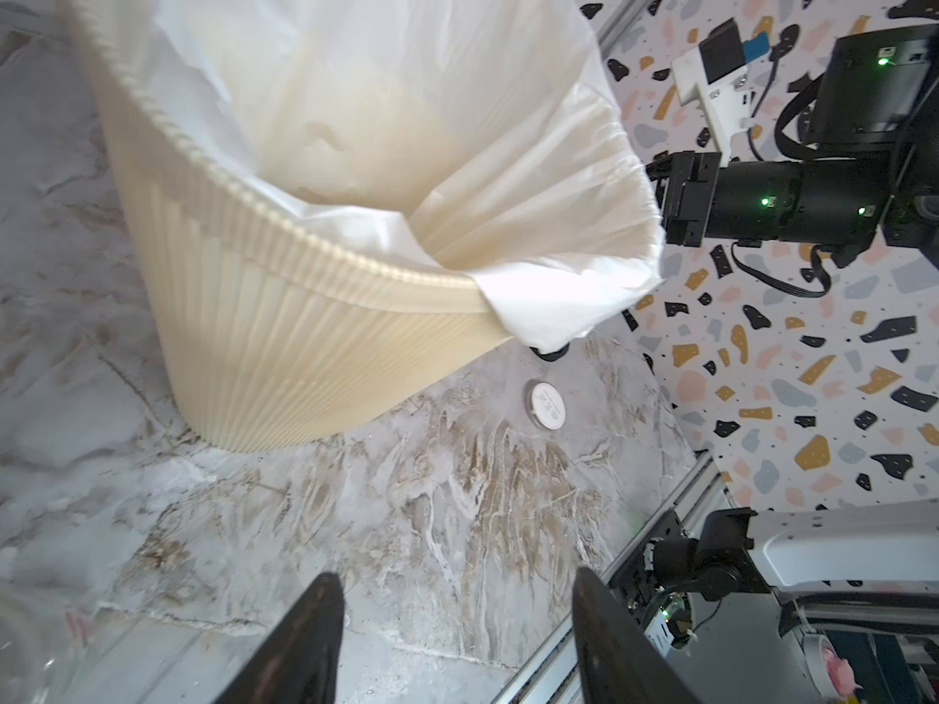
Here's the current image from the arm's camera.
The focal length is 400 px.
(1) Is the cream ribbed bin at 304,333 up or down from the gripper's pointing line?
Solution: up
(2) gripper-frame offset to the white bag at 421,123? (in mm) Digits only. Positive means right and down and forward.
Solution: -31, -108, 313
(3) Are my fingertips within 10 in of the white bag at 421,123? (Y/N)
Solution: N
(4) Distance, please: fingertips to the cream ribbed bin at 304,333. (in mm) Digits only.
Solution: 90
